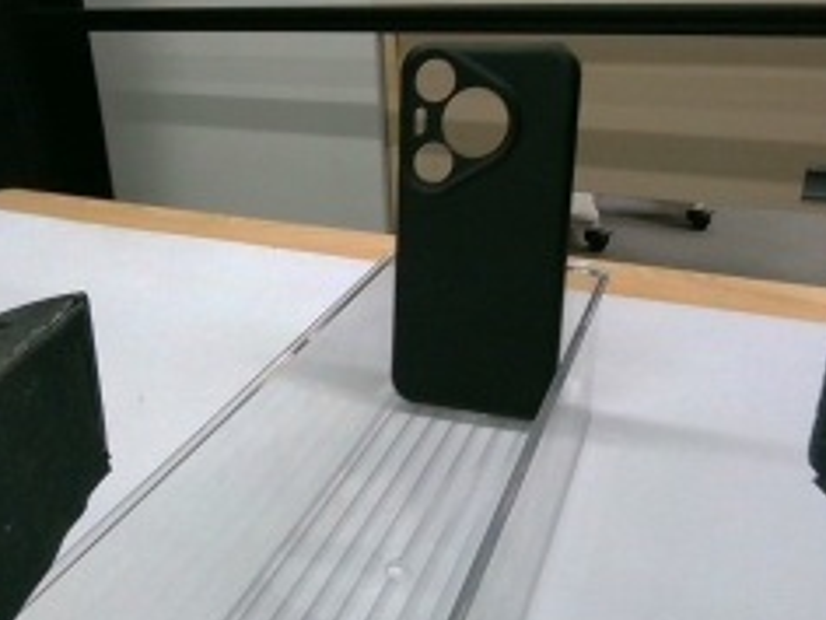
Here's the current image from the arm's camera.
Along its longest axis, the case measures 6.4 in.
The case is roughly 2.9 in across.
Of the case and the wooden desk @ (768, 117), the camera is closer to the case.
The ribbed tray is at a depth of 11.2 in.
